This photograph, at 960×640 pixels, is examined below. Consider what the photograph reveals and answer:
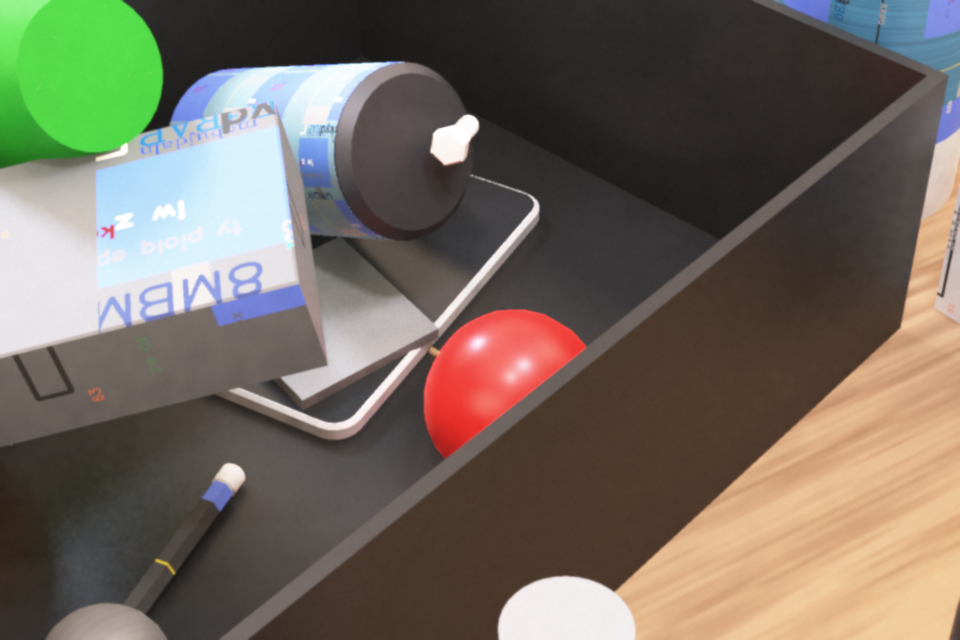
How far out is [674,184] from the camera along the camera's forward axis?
77.2 cm

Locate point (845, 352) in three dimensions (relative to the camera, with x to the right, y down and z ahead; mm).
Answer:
(138, 12, 698)

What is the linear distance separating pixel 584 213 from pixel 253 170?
0.231 meters

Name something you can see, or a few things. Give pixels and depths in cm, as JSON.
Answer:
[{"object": "can", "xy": [354, 141], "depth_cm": 66.4}]

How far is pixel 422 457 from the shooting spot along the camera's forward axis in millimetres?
677

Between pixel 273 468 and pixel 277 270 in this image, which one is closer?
pixel 277 270

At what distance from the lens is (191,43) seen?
0.785 meters

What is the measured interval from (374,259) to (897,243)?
20.8 cm

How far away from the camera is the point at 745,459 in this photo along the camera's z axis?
0.669m

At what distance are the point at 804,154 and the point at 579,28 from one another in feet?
0.371

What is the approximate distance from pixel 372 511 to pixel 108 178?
15.3 cm

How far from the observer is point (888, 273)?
695mm

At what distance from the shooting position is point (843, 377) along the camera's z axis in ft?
2.324

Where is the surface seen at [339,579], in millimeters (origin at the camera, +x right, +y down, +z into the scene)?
(-37, 69, 488)

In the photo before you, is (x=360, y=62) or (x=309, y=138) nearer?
(x=309, y=138)

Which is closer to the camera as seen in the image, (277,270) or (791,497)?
(277,270)

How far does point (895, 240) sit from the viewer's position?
685 mm

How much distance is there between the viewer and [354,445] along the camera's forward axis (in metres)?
0.682
